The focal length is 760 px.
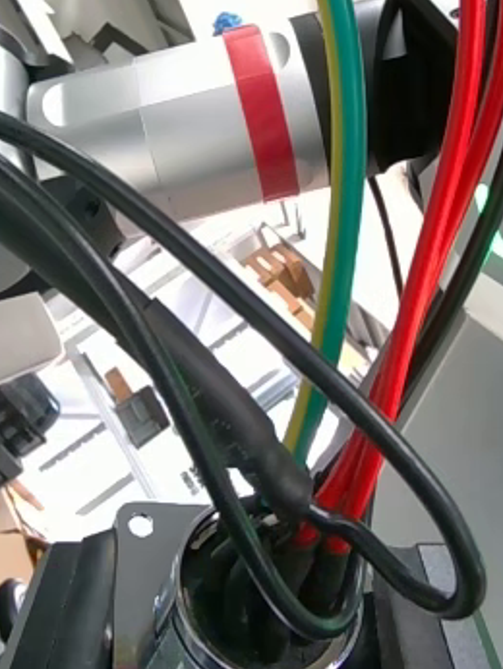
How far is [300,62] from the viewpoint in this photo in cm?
33.9

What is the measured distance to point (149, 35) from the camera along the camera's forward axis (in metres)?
2.749

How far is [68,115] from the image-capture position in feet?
1.143

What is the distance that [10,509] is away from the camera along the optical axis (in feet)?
8.800
